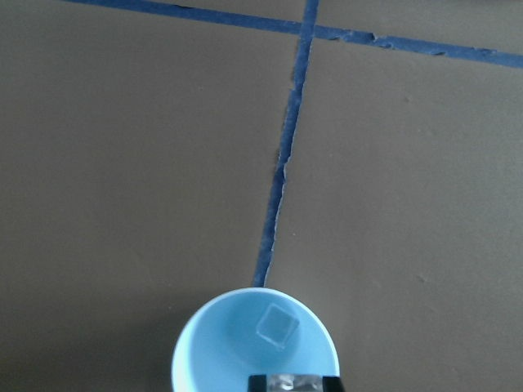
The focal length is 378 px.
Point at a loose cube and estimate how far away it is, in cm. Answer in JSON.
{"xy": [276, 327], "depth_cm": 24.9}
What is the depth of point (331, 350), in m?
0.177
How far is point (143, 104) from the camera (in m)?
0.280
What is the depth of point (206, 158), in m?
0.272
